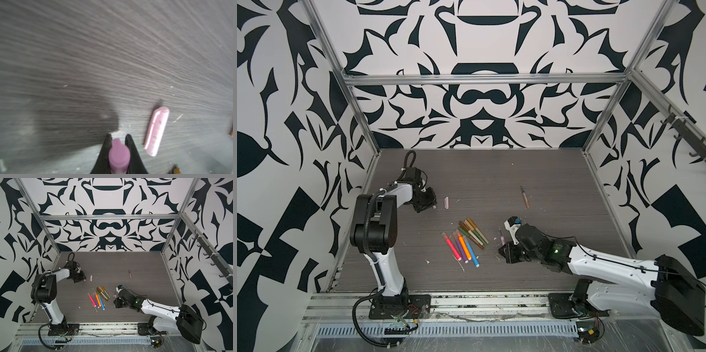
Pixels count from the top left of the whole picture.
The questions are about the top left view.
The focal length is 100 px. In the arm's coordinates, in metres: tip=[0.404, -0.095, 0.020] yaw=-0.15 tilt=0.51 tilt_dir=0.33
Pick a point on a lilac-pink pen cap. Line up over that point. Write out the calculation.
Lilac-pink pen cap: pixel (119, 153)
Going straight down, the gripper lands at: (113, 135)
Gap right in the image ~ -0.012 m, ignoring height (the point only appears right of the landing spot because of the viewpoint)
Gap up in the image ~ 0.018 m, ignoring height (the point only appears below the landing spot because of the viewpoint)
Image right, in the arm's axes = (cos(yaw), sin(yaw)) = (cos(-0.15), sin(-0.15)) = (0.989, -0.149)
Image up, in the arm's axes = (-sin(yaw), cos(yaw)) = (0.149, 0.989)
Move = gap right * image right + gap up * image up = -0.012 * (0.989, -0.149) + 0.018 * (0.149, 0.989) = (-0.009, 0.020) m
Target = tip + move = (0.404, -0.095) + (-0.009, 0.020) = (0.395, -0.075) m
Length of the move = sqrt((-0.009)**2 + 0.020**2) = 0.022 m
Lined up before the move (within 0.02 m)? 0.022 >= 0.02, so no
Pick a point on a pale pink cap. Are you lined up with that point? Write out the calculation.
Pale pink cap: pixel (156, 131)
Going straight down, the gripper lands at: (113, 135)
Gap right in the image ~ 0.051 m
Gap up in the image ~ -0.008 m, ignoring height (the point only appears above the landing spot because of the viewpoint)
Image right, in the arm's axes = (cos(yaw), sin(yaw)) = (cos(-0.15), sin(-0.15)) = (0.989, -0.149)
Image up, in the arm's axes = (-sin(yaw), cos(yaw)) = (0.149, 0.989)
Move = gap right * image right + gap up * image up = 0.051 * (0.989, -0.149) + (-0.008) * (0.149, 0.989) = (0.049, -0.016) m
Target = tip + move = (0.404, -0.095) + (0.049, -0.016) = (0.453, -0.111) m
Length of the move = sqrt(0.049**2 + (-0.016)**2) = 0.052 m
Lined up (within 0.02 m)? 0.052 >= 0.02, so no
